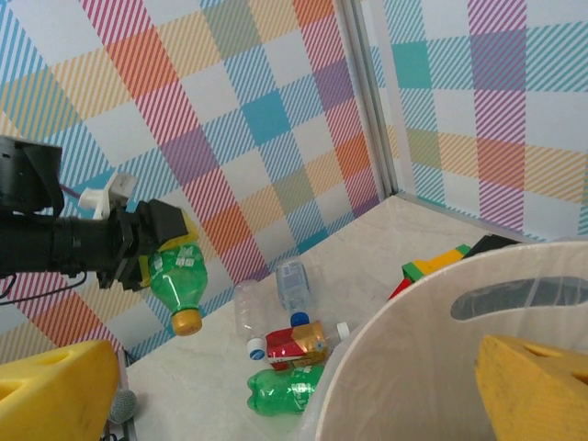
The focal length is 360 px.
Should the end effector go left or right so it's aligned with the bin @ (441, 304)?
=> right
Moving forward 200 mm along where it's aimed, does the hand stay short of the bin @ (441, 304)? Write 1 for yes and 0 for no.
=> 0
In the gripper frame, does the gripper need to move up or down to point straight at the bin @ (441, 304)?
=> down
